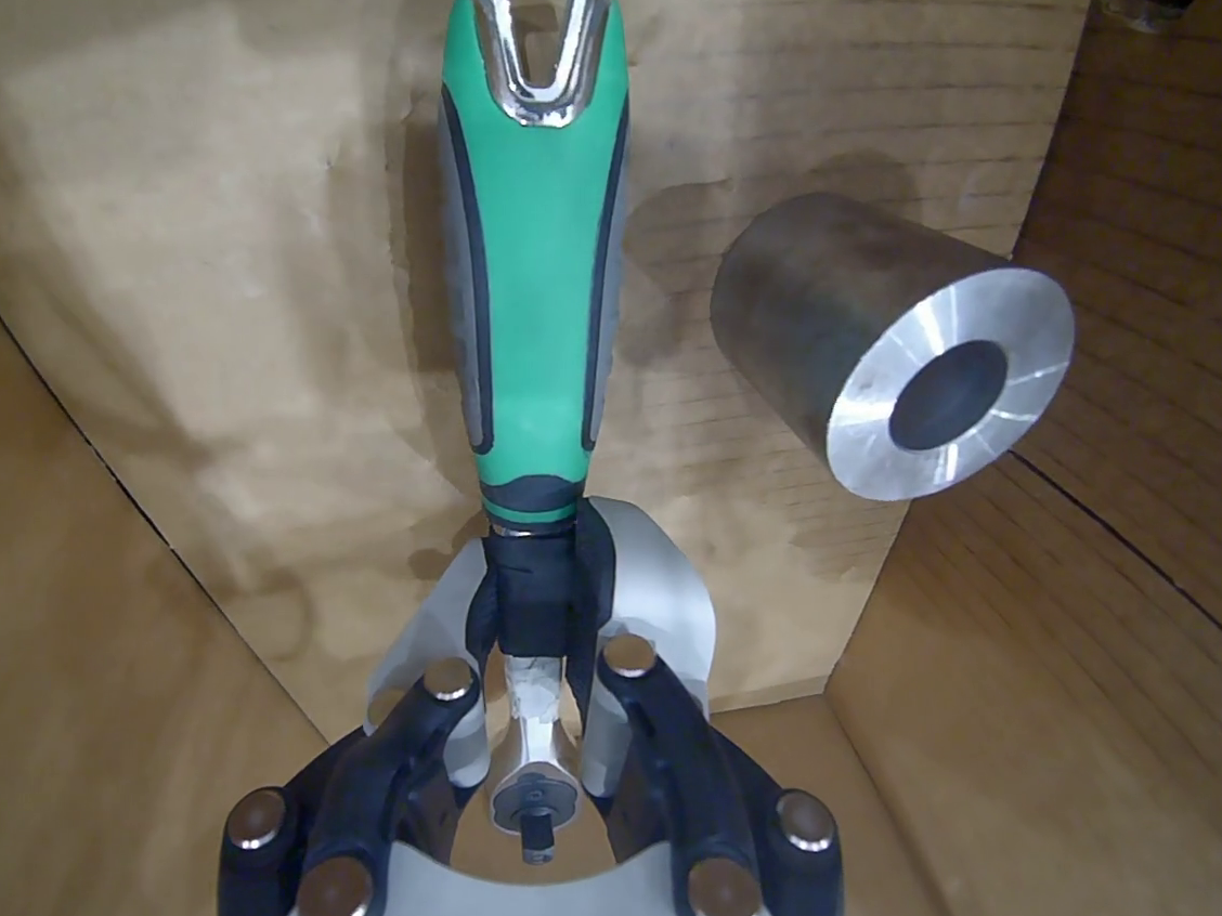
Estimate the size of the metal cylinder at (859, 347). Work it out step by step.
True size ≈ 6.3 cm
Opposite edges: (714, 288), (1037, 419)
Size in pixels = √((1037 - 714)² + (419 - 288)²) = 349 px
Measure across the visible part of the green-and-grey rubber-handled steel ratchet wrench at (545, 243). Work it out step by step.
True size ≈ 2.7 cm
Opposite edges: (446, 243), (621, 243)
Size in pixels = 621 - 446 = 175 px
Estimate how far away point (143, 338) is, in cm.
10.7
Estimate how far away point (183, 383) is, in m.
0.114
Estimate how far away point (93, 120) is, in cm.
8.2
